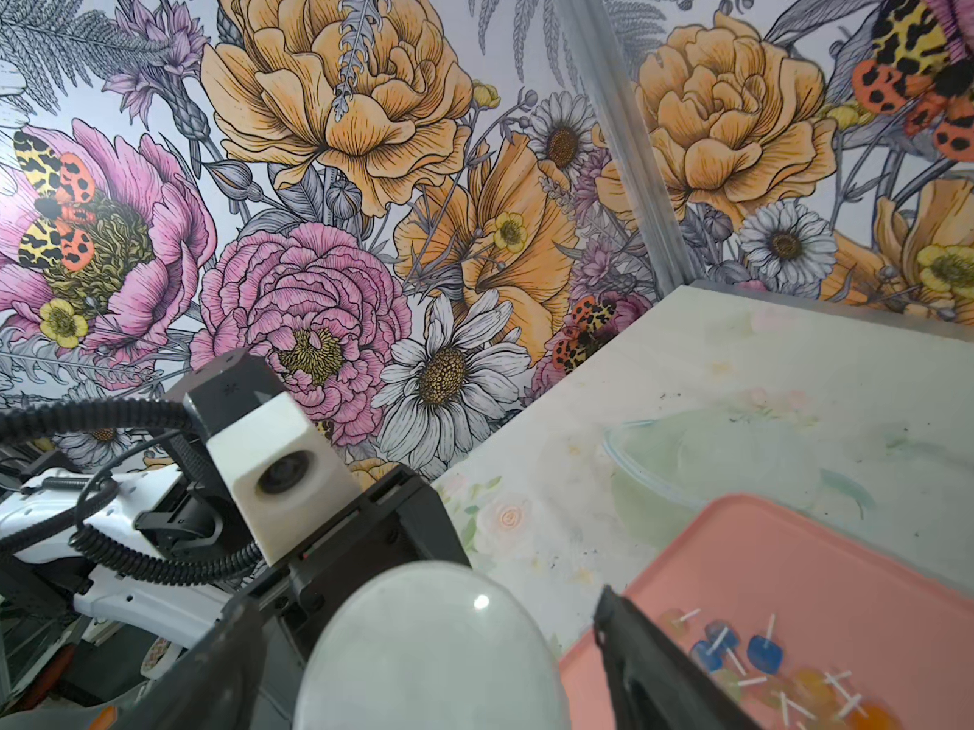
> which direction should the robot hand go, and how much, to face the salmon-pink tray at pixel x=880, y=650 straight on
31.9 cm right; 20.2 cm down.
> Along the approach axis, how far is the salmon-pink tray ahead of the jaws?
12.2 cm.
